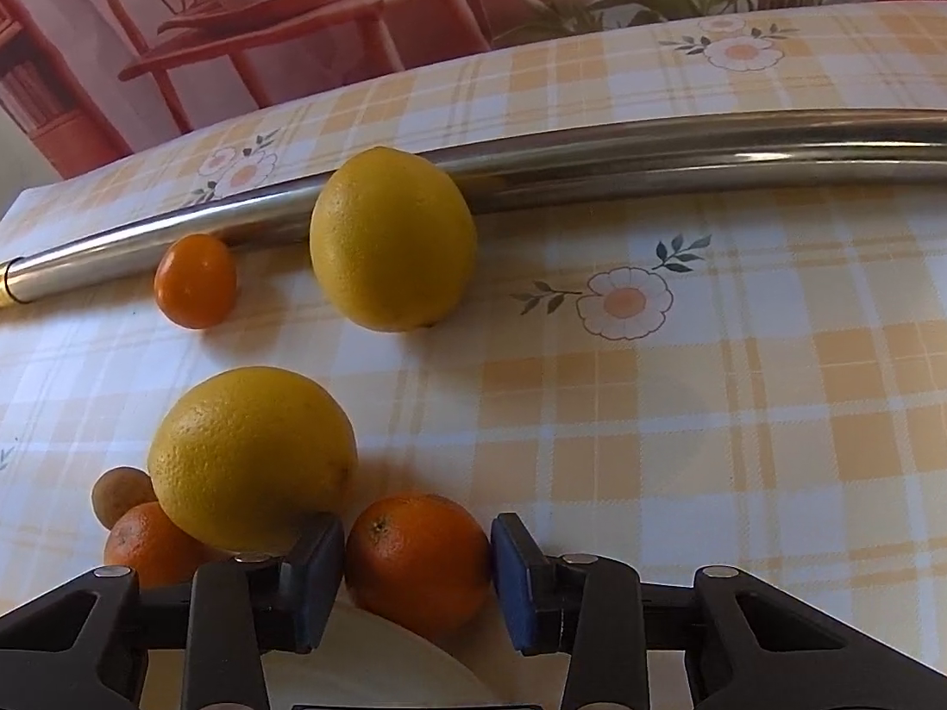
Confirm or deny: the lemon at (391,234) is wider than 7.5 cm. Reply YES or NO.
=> NO.
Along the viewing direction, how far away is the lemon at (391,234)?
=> 18.8 cm.
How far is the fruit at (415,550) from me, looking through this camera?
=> 12.8 cm.
